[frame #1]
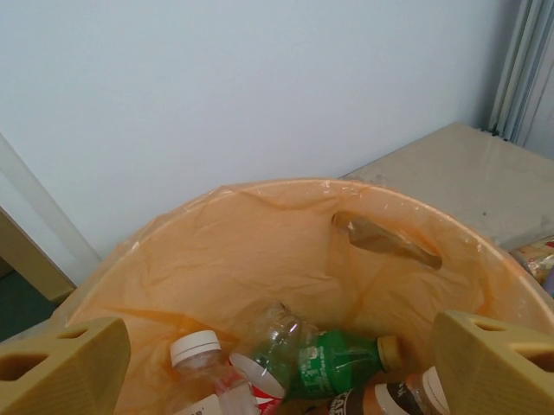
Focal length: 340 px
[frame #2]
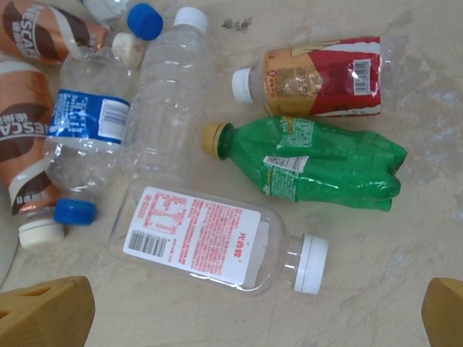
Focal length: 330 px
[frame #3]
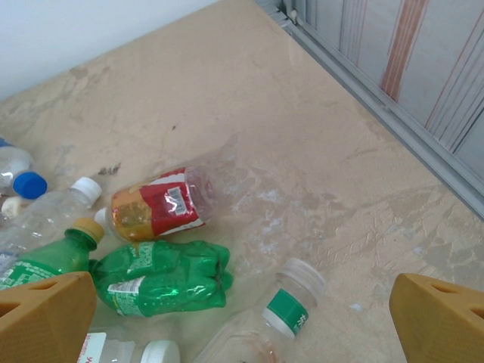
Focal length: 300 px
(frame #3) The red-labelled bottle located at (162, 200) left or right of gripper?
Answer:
left
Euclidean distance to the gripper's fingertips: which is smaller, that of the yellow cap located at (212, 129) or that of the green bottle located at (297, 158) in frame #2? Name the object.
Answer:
green bottle
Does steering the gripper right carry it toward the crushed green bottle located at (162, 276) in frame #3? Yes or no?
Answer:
no
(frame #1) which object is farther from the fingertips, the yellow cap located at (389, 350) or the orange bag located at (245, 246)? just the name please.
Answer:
yellow cap
